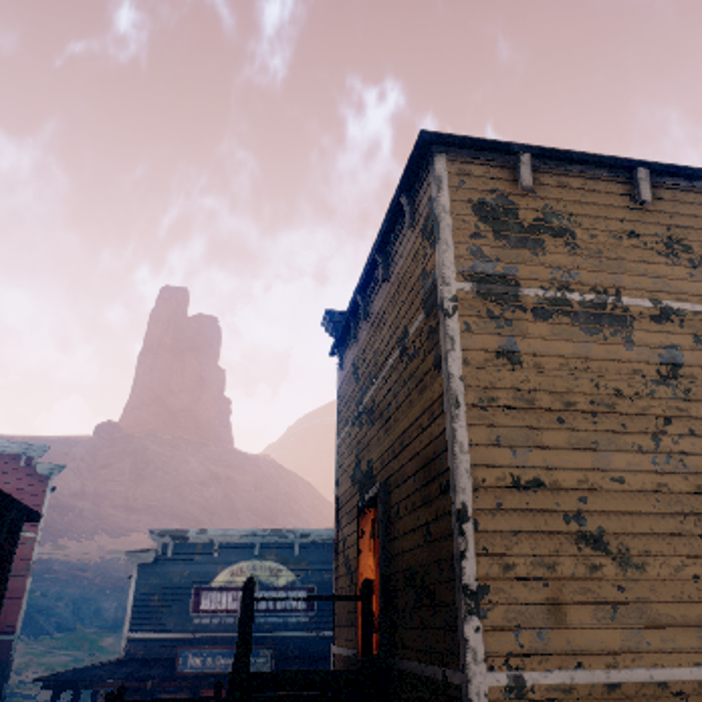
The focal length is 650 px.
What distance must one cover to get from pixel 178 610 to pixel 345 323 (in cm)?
1909

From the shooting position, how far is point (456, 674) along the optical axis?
650cm

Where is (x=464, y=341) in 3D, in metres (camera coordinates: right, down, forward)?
(1.33, -0.14, 7.41)

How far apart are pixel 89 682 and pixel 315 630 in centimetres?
831

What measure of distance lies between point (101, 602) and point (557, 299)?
66384 mm

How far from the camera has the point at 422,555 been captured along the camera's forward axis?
7873 millimetres

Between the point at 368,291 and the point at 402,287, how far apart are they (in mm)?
2739

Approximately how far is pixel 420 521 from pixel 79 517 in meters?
83.4

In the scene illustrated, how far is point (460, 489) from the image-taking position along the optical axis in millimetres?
6770

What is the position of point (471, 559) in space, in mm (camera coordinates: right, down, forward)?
(1190, 1986, 6545)

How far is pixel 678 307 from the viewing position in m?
8.11

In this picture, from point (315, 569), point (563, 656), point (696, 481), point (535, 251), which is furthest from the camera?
point (315, 569)

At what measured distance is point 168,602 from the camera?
92.0ft

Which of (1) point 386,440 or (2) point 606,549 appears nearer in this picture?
(2) point 606,549

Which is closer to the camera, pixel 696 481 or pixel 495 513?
pixel 495 513

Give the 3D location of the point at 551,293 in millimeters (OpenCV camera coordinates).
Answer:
(2499, -737, 7849)

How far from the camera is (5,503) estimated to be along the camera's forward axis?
1032 cm

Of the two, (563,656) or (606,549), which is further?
(606,549)

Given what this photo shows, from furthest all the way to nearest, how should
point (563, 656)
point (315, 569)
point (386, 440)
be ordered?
point (315, 569) > point (386, 440) > point (563, 656)

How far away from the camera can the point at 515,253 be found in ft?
26.2

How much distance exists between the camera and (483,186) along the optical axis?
8.28m

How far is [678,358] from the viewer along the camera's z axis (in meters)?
7.85

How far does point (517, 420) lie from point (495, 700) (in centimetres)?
261
